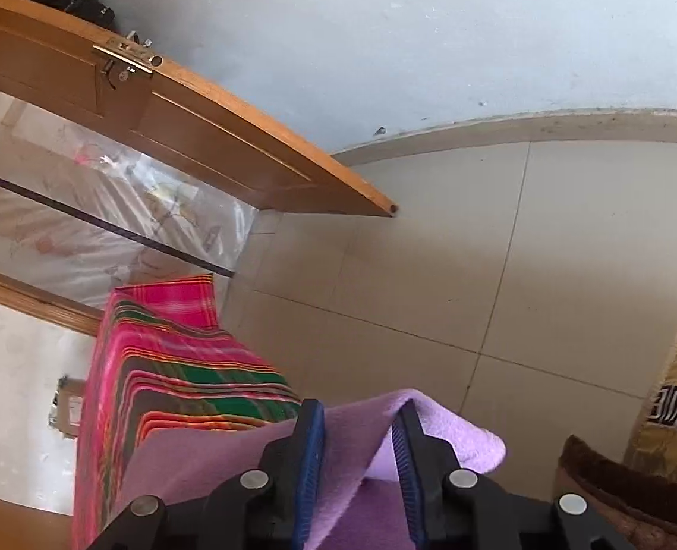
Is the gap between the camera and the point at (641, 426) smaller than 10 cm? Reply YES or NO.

NO

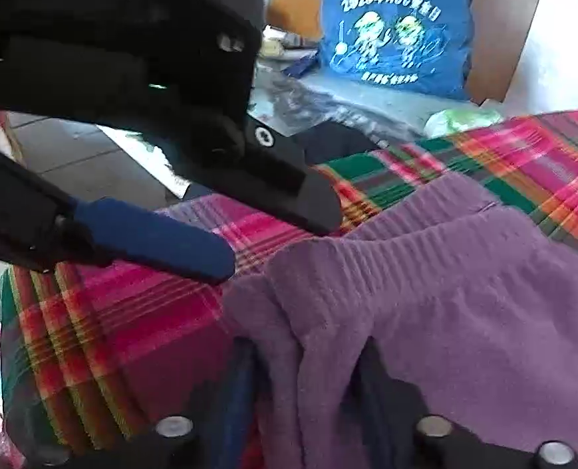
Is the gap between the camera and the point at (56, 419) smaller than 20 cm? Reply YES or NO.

YES

